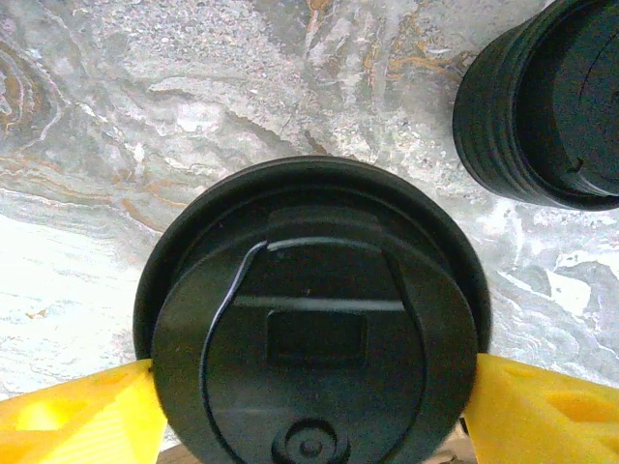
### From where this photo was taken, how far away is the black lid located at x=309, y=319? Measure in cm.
The range from the camera to the black lid located at x=309, y=319 is 7.7 centimetres.

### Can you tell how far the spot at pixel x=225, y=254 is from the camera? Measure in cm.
In this image, the depth of the spot at pixel x=225, y=254 is roughly 7.3 centimetres.

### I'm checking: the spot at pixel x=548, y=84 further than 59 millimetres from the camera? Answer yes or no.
yes

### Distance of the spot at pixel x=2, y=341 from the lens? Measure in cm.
The spot at pixel x=2, y=341 is at a depth of 22.3 centimetres.

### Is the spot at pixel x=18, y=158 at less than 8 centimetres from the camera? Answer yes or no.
no

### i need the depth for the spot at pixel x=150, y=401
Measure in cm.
Along the camera's viewing axis, the spot at pixel x=150, y=401 is 8.4 centimetres out.

